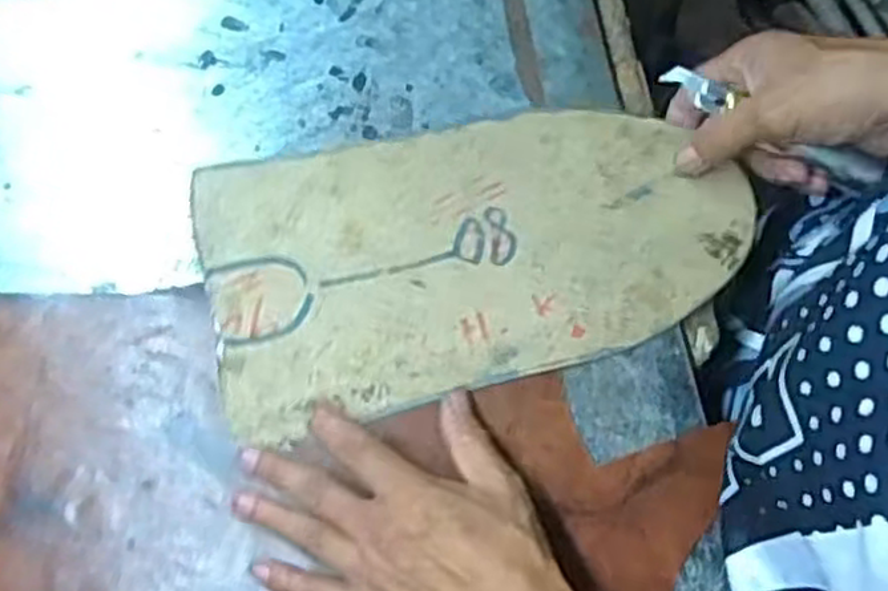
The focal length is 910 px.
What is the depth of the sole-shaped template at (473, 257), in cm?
50.1
